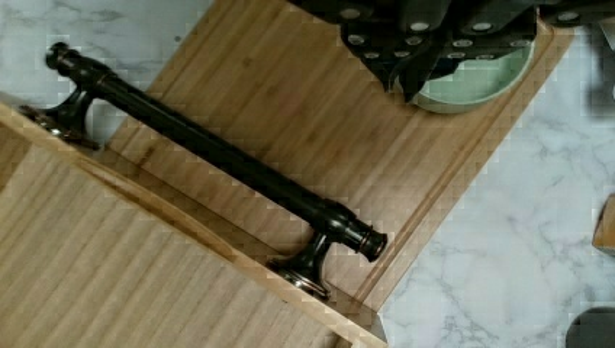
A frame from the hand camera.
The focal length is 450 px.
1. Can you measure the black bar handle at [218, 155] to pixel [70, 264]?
183 mm
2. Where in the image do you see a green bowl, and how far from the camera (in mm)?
[479, 83], 398 mm
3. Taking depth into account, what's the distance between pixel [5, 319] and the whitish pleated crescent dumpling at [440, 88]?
I can't find the whitish pleated crescent dumpling in this picture.
